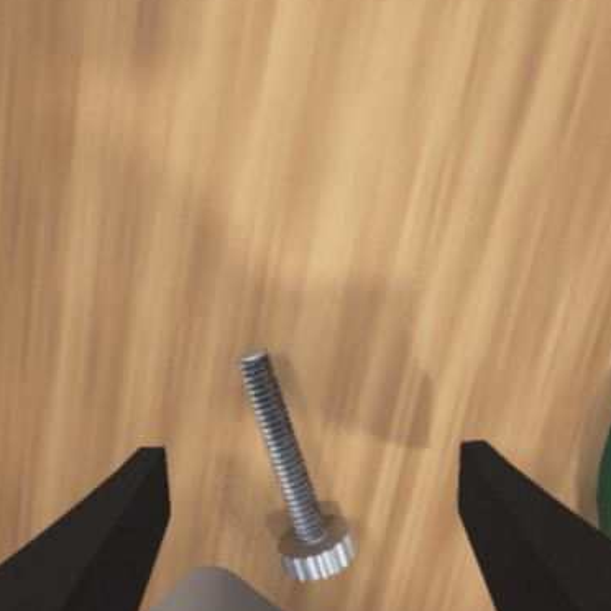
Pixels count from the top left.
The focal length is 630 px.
lateral and vertical TCP move to point 206,419: left 3 cm, up 0 cm
sideways offset of point 33,426 from fingertips: left 7 cm
forward gap from the jaw tips along the gripper's pointing direction to the bolt: 1 cm
